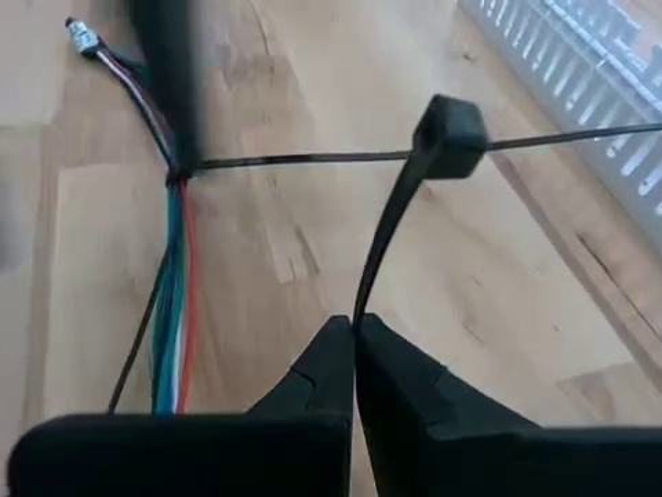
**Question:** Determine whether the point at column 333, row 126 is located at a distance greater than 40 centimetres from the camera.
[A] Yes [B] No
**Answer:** [B] No

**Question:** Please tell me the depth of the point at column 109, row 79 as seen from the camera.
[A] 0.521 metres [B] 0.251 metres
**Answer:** [B] 0.251 metres

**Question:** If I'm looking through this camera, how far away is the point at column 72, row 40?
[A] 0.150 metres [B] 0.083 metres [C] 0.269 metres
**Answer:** [C] 0.269 metres

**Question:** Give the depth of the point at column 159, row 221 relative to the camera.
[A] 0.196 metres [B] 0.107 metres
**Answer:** [A] 0.196 metres

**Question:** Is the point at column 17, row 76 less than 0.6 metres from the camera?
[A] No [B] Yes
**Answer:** [B] Yes

